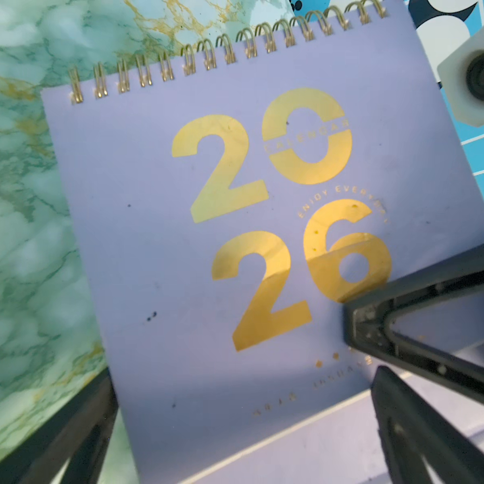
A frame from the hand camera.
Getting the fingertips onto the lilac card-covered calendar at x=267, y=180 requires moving 1.0 cm right, 5.7 cm up and 3.6 cm forward.
